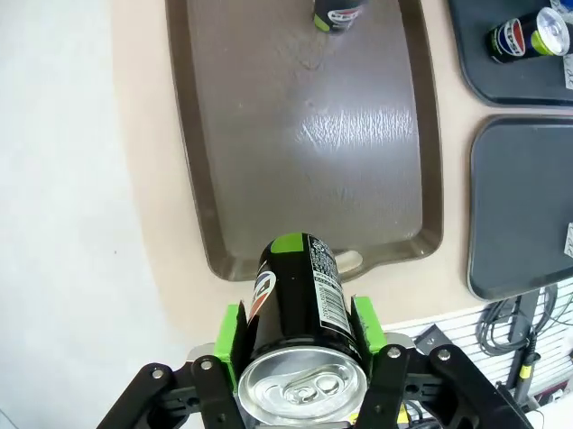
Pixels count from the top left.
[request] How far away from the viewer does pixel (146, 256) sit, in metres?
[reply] I'd say 0.408 metres.
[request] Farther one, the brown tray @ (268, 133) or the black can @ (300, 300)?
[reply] The brown tray is further.
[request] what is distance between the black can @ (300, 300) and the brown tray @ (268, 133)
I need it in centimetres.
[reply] Around 26.8 centimetres.
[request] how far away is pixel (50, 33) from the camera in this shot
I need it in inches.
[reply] Looks like 12.6 inches.
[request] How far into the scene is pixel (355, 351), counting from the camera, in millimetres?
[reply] About 104 millimetres.
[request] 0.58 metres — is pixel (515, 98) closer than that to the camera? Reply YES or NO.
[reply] YES
